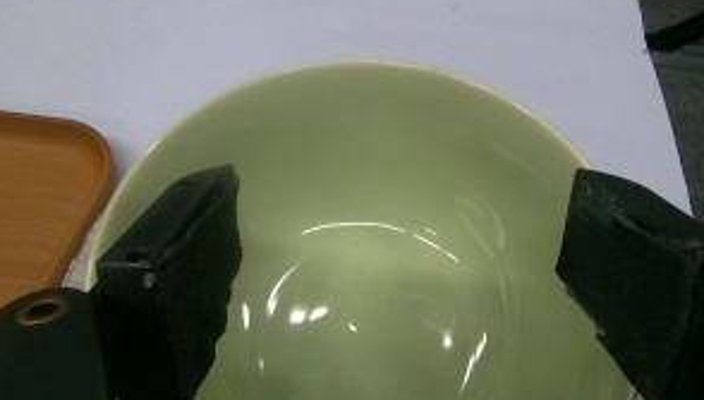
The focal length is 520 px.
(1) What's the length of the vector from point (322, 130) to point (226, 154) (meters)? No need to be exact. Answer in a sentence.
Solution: The actual distance between point (322, 130) and point (226, 154) is close to 0.03 m.
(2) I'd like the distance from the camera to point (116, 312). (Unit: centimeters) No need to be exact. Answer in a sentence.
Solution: The range from the camera to point (116, 312) is 7 cm.
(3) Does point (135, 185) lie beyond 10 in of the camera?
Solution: no
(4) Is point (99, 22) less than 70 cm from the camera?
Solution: yes
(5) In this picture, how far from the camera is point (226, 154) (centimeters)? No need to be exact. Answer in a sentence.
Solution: From the lens, point (226, 154) is about 15 cm away.
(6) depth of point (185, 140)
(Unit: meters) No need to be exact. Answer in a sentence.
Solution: Point (185, 140) appears at a camera distance of 0.12 m.
